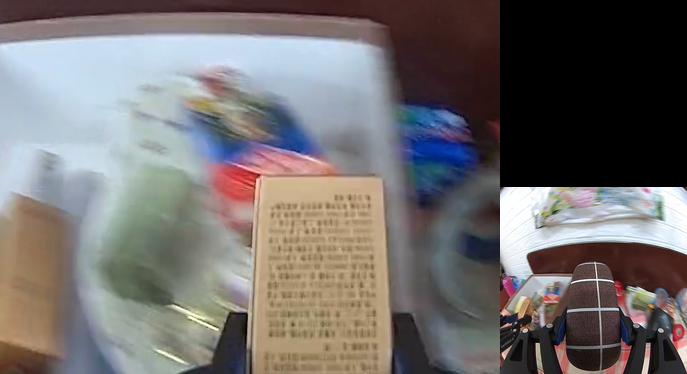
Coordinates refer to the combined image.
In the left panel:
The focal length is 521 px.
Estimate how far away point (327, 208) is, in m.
0.12
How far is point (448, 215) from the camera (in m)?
0.32
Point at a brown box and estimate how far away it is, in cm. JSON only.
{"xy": [26, 288], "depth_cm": 19.2}
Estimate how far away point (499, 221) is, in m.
0.32
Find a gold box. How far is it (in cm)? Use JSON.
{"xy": [321, 323], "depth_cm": 10.8}
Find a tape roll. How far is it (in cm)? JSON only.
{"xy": [499, 255], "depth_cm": 32.0}
